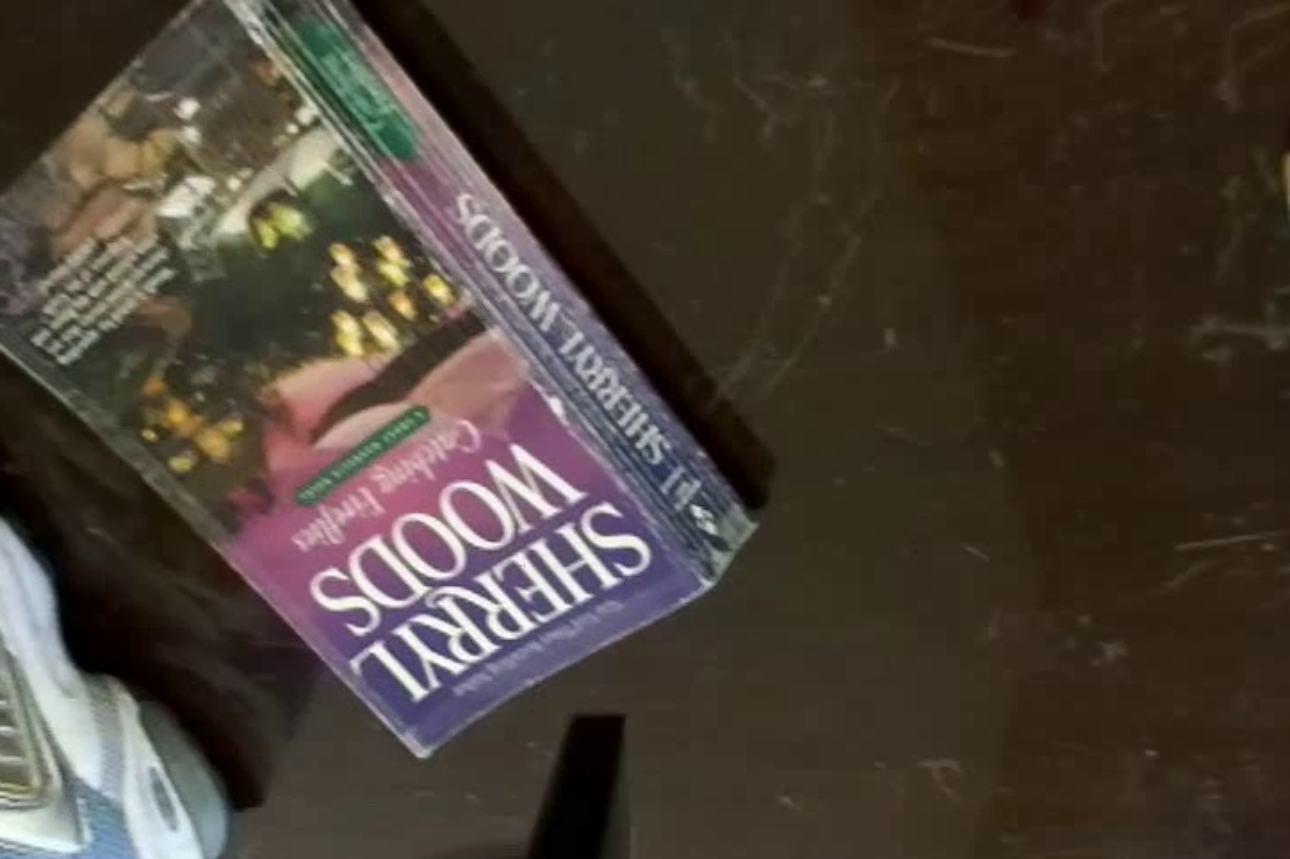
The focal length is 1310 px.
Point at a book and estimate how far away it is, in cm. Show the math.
Pixel: (261, 275)
Opposite edges: (99, 98), (623, 635)
Apparent size = √((623 - 99)² + (635 - 98)²) = 750 px
Physical size ≈ 16.7 cm
Depth = focal length · physical size / apparent size = 1310 · 16.7 / 750 = 29.2 cm
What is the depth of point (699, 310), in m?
0.319
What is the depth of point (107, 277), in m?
0.296
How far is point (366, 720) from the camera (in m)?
0.475
